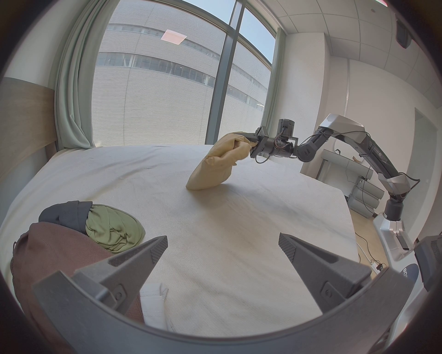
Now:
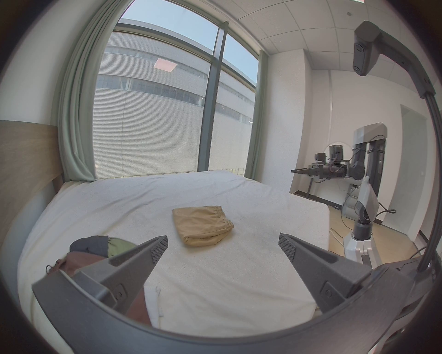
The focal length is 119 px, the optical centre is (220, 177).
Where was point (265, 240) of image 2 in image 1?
[296, 215]
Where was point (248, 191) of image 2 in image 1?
[263, 166]
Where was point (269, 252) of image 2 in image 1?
[305, 229]
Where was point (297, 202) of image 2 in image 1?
[314, 182]
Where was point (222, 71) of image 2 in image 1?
[238, 43]
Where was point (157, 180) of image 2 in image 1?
[162, 148]
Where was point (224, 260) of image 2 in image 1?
[257, 238]
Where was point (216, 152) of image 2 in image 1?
[226, 127]
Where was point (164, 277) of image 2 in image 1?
[171, 265]
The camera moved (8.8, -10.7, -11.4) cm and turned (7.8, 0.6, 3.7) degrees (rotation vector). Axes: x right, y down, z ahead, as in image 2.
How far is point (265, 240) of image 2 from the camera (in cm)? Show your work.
Same point in image 1: (296, 215)
Lens distortion: too large to triangulate
Estimated depth ≈ 47.6 cm
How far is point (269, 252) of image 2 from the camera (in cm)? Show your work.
Same point in image 1: (305, 229)
Lens distortion: too large to triangulate
Estimated depth ≈ 41.0 cm
